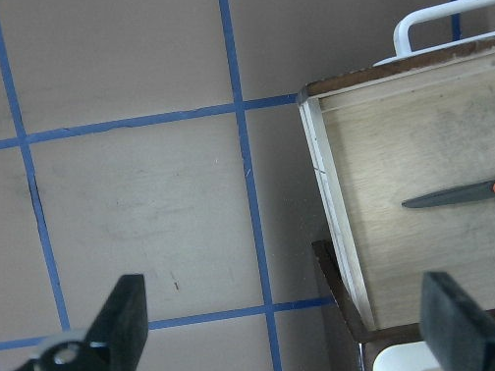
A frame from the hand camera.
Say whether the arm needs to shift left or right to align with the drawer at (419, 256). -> Right for the drawer at (419, 256).
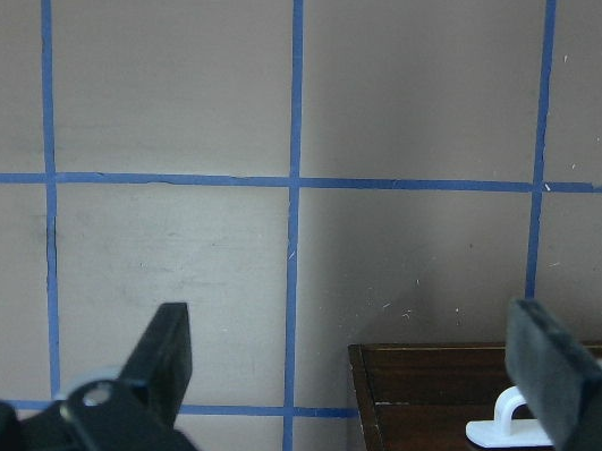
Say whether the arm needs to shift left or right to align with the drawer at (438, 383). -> Right for the drawer at (438, 383).
